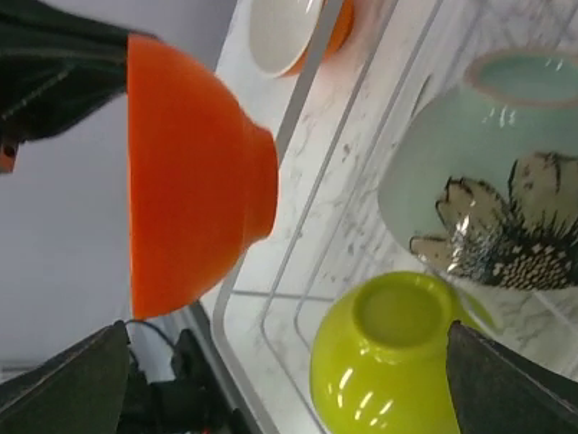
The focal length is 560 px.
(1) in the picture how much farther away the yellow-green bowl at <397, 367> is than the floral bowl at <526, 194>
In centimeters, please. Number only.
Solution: 5.1
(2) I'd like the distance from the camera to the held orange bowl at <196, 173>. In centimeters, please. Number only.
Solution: 19.3
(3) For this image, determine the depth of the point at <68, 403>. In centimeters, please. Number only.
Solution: 10.6
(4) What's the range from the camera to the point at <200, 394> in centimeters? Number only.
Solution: 63.5
